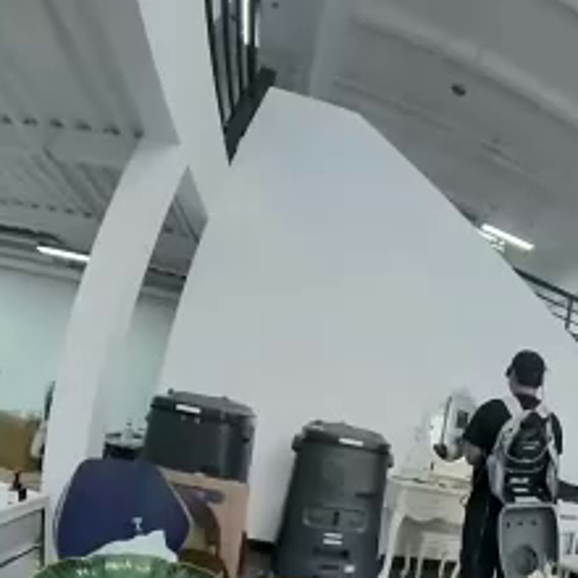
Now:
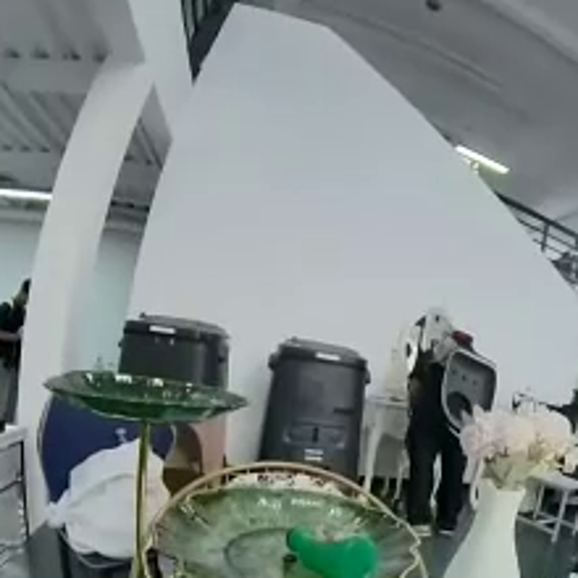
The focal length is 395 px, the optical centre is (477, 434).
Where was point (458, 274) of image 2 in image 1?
[483, 355]
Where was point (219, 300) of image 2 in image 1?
[249, 377]
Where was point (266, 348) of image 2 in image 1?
[290, 430]
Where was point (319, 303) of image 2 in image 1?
[347, 382]
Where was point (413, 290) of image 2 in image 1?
[434, 373]
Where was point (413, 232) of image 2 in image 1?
[439, 314]
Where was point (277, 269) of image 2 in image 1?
[304, 349]
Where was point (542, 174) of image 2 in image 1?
[564, 251]
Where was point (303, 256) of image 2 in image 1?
[330, 337]
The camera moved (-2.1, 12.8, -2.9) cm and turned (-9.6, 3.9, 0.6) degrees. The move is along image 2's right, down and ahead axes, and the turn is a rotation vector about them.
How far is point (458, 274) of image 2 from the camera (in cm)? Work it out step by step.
Same point in image 1: (483, 355)
Lens distortion: too large to triangulate
Estimated depth: about 315.4 cm
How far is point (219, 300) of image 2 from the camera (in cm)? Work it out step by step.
Same point in image 1: (249, 377)
Lens distortion: too large to triangulate
Estimated depth: about 230.2 cm
